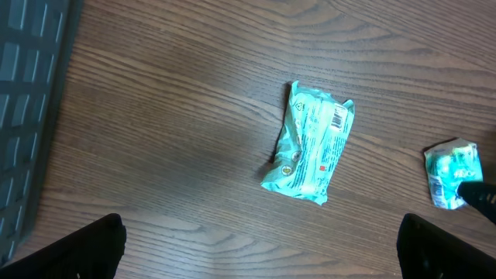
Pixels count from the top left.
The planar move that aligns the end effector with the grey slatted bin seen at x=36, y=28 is 16.0 centimetres left and 6.5 centimetres up.
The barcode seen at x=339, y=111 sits 21.4 centimetres from the gripper's fingertips.
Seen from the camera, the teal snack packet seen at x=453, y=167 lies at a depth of 29.1 centimetres.
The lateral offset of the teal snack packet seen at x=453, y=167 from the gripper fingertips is 23.9 centimetres right.
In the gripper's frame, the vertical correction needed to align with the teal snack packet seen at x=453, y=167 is 8.5 centimetres down.
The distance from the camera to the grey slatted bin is 18.9 centimetres.
